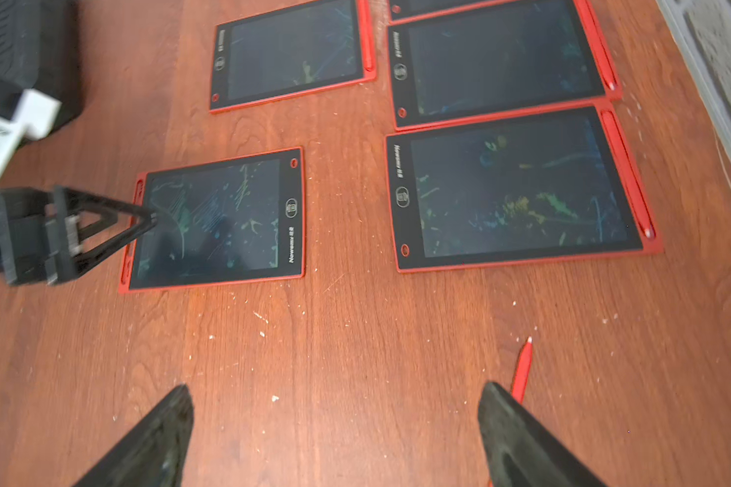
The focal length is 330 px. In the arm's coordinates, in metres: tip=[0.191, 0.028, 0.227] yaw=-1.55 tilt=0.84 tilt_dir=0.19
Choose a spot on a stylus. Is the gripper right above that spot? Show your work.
Stylus: at (521, 370)
Spot straight below the gripper: (387, 366)
Error right in the picture ≈ 0.111 m
Error up in the picture ≈ -0.001 m
Picture right, in the arm's axes = (cos(yaw), sin(yaw)) = (cos(-1.55), sin(-1.55)) = (0.021, -1.000)
Picture up, in the arm's axes = (-sin(yaw), cos(yaw)) = (1.000, 0.021)
Move = error right × picture right + error up × picture up = 0.111 × (0.021, -1.000) + (-0.001) × (1.000, 0.021) = (0.001, -0.111) m
Goal = tip + move = (0.191, 0.028) + (0.001, -0.111) = (0.192, -0.083) m
Distance to move = √(0.001² + (-0.111)²) = 0.111 m
Lined up (within 0.02 m)? 0.111 ≥ 0.02, so no
